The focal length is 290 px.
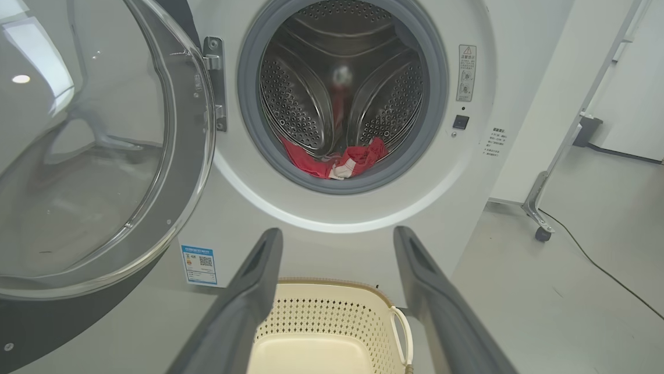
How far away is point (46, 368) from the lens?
1.478 ft

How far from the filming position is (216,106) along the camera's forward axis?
444 millimetres

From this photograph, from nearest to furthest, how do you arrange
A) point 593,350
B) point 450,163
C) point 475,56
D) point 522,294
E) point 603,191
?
point 475,56 → point 450,163 → point 593,350 → point 522,294 → point 603,191

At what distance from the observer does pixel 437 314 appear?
0.068m

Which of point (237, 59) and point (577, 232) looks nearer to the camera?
point (237, 59)

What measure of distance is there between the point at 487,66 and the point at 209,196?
1.628ft

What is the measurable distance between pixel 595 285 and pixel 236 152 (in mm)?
1159

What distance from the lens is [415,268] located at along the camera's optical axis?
0.081 meters

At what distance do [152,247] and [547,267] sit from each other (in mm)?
1142

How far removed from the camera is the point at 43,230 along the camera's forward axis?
235 millimetres

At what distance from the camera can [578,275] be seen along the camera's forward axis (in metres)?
0.925

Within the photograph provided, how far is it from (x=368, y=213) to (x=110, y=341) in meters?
0.534

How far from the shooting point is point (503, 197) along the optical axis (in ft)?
3.933

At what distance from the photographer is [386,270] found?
0.583 metres

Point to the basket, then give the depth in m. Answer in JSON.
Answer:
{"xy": [333, 314], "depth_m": 0.550}

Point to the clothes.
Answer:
(336,159)

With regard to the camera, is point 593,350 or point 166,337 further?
point 593,350

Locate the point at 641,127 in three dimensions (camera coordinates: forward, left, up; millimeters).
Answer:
(2417, -2787, 541)

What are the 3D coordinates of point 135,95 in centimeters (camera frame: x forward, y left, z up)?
(28.9, 20.5, 9.5)
